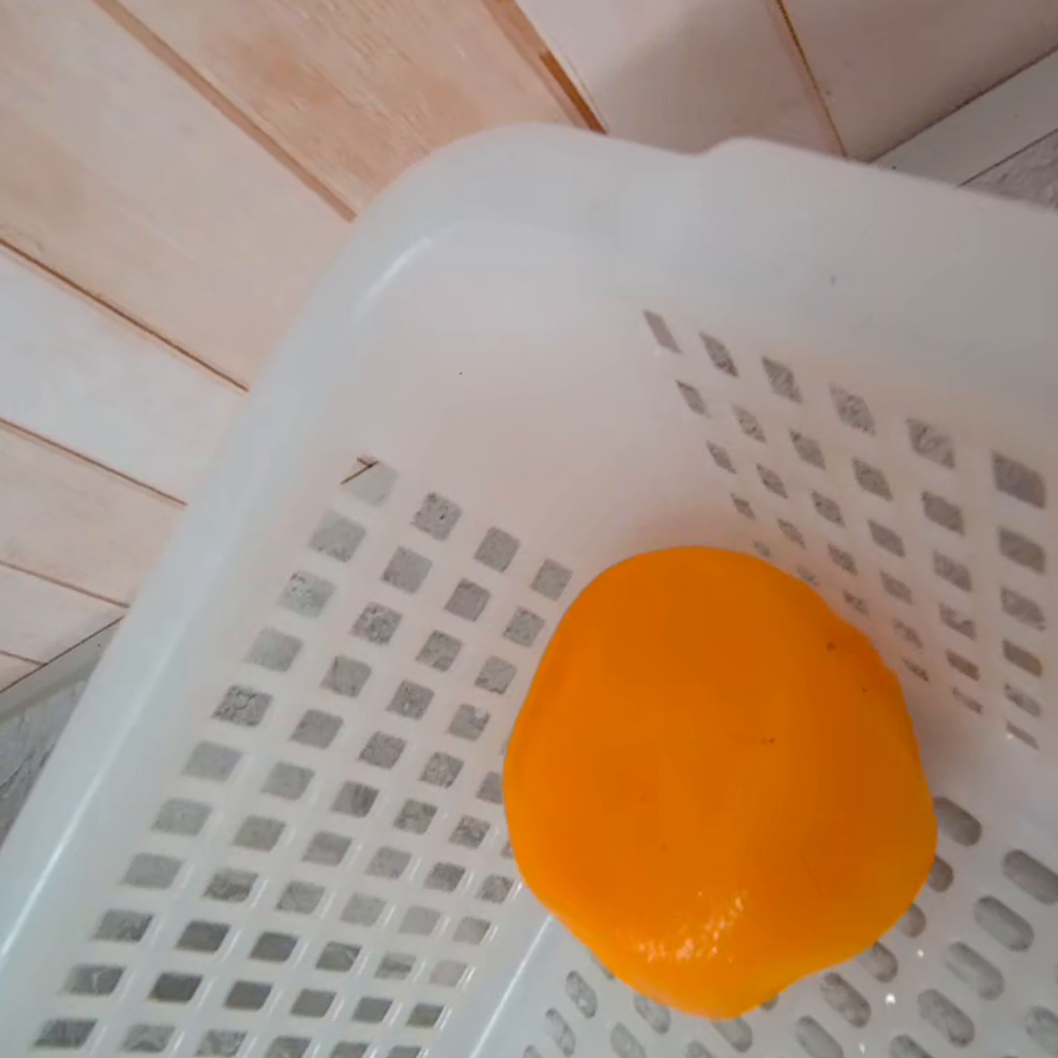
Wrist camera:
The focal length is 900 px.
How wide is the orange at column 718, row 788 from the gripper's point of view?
Approx. 7.2 cm
